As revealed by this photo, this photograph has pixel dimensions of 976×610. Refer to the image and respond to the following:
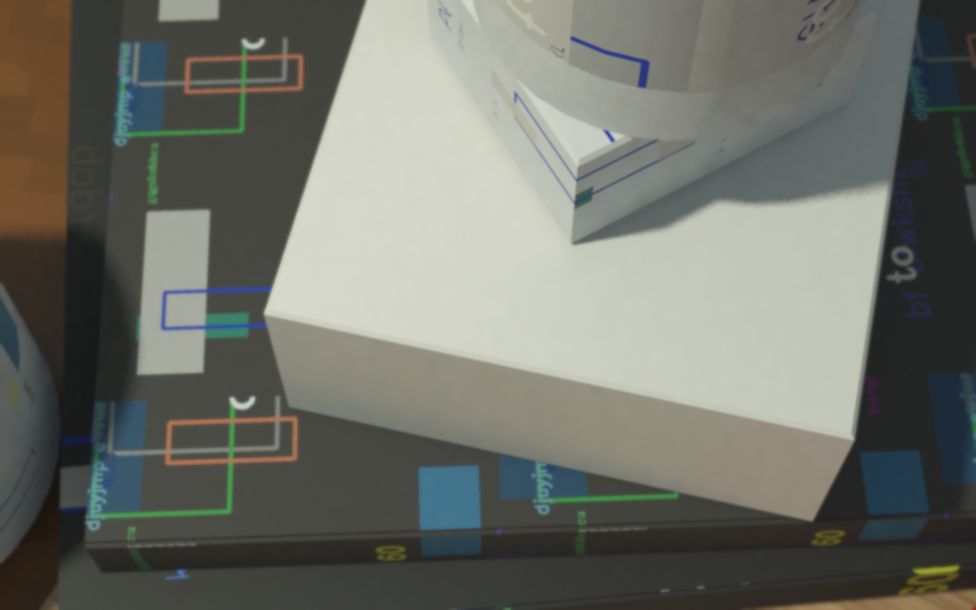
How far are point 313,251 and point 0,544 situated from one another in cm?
10.0

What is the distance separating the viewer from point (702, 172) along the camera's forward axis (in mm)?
311

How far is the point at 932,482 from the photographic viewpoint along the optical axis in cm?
33.3

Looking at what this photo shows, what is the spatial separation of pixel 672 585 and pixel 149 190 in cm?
13.8

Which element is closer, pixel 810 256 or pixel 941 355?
pixel 810 256

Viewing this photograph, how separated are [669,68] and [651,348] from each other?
0.06m

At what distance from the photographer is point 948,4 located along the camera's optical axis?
385mm

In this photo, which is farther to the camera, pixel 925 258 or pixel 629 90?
pixel 925 258

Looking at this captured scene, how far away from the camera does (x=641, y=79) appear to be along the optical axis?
0.27 meters

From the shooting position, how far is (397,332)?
0.983ft

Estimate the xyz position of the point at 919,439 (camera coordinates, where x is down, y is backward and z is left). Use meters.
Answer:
(0.027, -0.338, -0.086)

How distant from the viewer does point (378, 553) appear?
0.34m

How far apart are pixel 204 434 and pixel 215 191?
56mm

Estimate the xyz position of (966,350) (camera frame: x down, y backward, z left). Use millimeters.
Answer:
(9, -346, -98)

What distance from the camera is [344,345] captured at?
12.04 inches

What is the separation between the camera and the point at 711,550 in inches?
13.56

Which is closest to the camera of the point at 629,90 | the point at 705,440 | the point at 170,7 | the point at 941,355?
the point at 629,90

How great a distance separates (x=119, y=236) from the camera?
0.36 meters

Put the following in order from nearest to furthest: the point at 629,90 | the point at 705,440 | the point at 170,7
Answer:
the point at 629,90 < the point at 705,440 < the point at 170,7

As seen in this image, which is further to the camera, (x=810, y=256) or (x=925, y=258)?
(x=925, y=258)

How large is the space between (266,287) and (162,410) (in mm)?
34

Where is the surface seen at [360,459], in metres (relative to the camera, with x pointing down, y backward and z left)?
(0.031, -0.336, 0.025)

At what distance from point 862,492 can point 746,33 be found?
0.372ft
